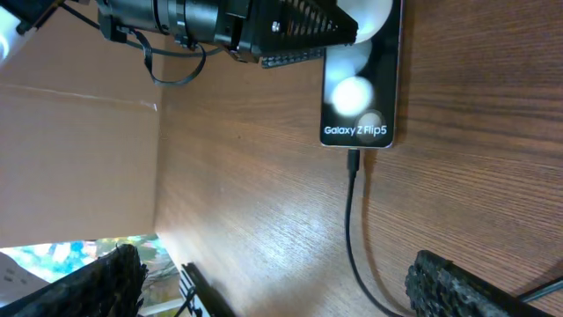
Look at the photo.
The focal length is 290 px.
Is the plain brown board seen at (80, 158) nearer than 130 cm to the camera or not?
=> yes
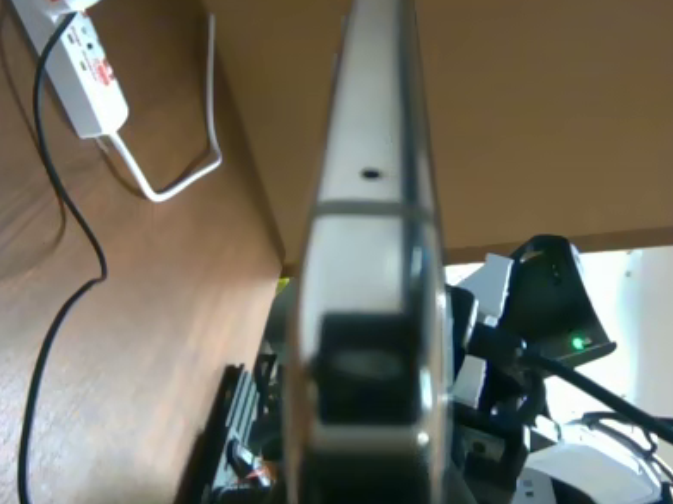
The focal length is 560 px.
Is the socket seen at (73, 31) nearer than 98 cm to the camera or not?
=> yes
